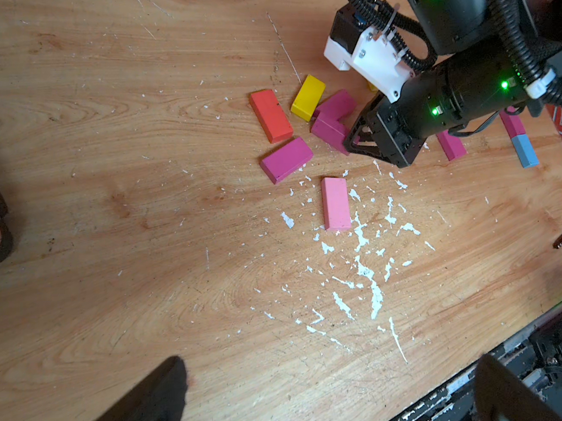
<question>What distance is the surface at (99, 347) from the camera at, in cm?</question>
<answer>approx. 27.3 centimetres</answer>
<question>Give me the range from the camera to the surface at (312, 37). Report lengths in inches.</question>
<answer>approx. 16.8 inches</answer>
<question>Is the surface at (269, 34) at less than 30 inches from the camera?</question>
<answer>yes</answer>
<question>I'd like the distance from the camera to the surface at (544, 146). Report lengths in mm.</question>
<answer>approx. 484 millimetres</answer>
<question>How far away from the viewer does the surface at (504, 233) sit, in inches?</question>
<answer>approx. 15.8 inches</answer>
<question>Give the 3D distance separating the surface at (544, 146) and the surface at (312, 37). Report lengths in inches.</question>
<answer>approx. 19.1 inches</answer>
